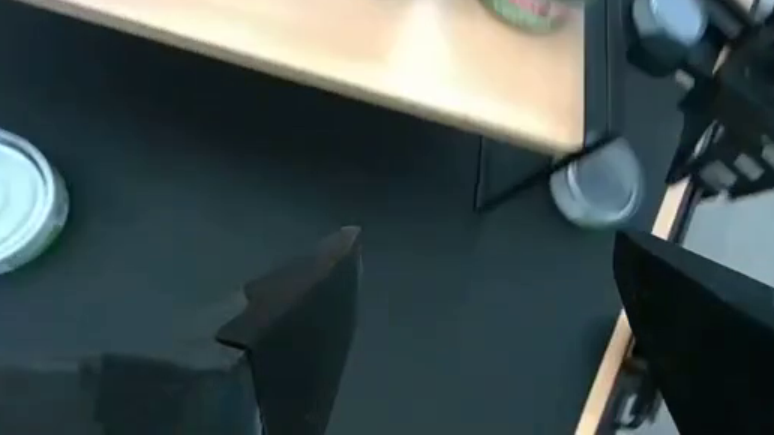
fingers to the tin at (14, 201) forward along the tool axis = 16 cm.
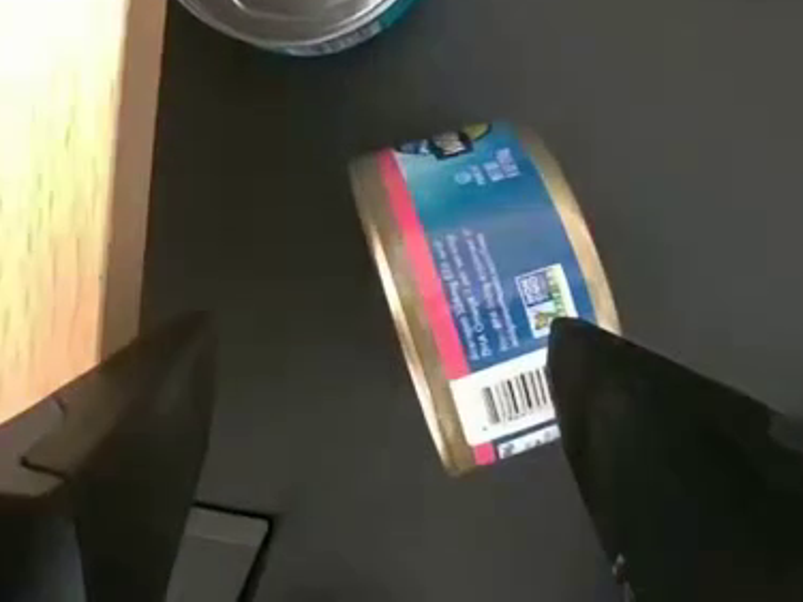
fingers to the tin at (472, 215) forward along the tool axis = 4 cm.
